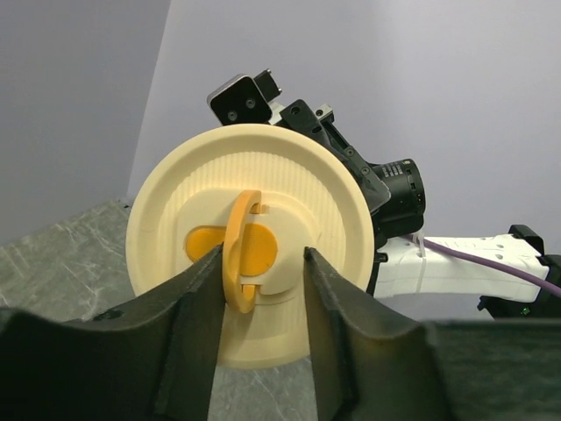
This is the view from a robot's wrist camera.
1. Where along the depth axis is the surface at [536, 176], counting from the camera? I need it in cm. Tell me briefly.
The camera is separated from the surface at [536, 176] by 63.3 cm.
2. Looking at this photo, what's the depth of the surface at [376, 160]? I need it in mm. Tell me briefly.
The surface at [376, 160] is at a depth of 708 mm.
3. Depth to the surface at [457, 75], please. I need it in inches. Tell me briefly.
The z-distance from the camera to the surface at [457, 75] is 24.1 in.
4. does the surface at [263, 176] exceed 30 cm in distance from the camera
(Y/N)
N
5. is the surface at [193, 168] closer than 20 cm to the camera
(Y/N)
Y
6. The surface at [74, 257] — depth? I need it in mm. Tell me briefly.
The camera is separated from the surface at [74, 257] by 681 mm.
